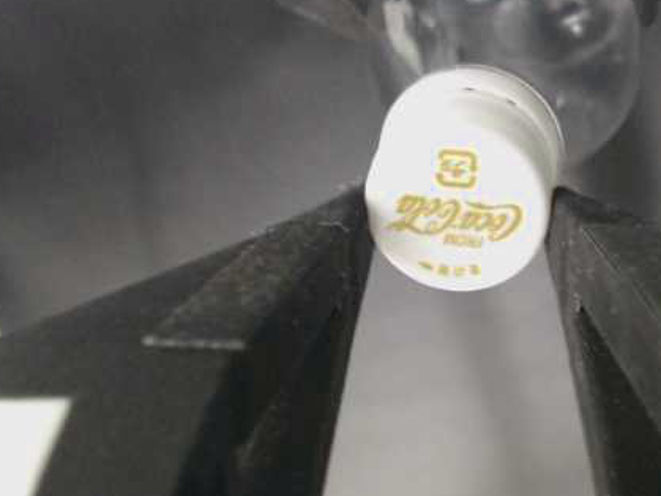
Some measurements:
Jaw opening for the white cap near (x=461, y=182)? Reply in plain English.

Maybe 2.8 cm.

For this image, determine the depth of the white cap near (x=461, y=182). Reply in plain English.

Around 15.5 cm.

